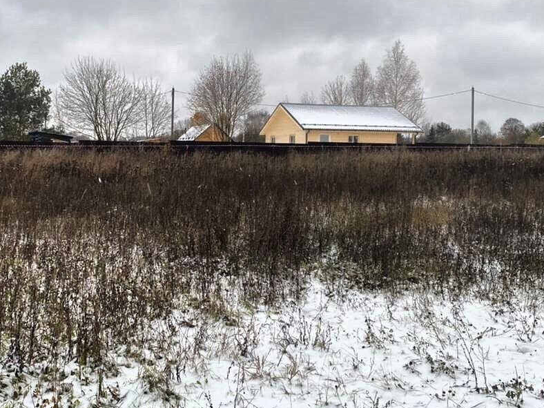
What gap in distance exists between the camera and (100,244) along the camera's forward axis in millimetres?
6419

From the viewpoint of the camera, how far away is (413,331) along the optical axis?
477cm

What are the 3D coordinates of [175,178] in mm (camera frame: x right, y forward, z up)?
(-2303, 10577, 607)

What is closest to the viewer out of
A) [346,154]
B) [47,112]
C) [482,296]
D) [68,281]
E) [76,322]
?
[76,322]

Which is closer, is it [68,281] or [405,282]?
[68,281]

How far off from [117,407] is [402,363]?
238 centimetres

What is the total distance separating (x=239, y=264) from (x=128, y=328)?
2.37 metres

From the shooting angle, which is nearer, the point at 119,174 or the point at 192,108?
the point at 119,174

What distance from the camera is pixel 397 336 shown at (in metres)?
4.69

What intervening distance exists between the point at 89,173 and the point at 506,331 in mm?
9238

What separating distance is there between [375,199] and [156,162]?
5.69m

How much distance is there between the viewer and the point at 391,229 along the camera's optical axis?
26.3ft

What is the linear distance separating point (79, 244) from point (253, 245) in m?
2.53

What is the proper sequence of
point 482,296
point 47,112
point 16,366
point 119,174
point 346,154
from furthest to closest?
point 47,112, point 346,154, point 119,174, point 482,296, point 16,366

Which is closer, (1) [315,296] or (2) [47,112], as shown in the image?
(1) [315,296]

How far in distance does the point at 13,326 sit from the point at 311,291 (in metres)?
3.43

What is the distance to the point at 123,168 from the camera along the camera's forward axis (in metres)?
11.3

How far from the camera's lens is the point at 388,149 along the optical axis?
1702 cm

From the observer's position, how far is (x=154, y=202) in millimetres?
8585

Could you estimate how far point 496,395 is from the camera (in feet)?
12.1

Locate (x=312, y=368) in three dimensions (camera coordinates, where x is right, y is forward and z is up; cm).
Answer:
(31, 388, -134)

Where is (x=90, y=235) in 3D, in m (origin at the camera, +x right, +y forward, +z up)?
(-2.84, 6.84, -0.50)

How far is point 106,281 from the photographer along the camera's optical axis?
5.13m
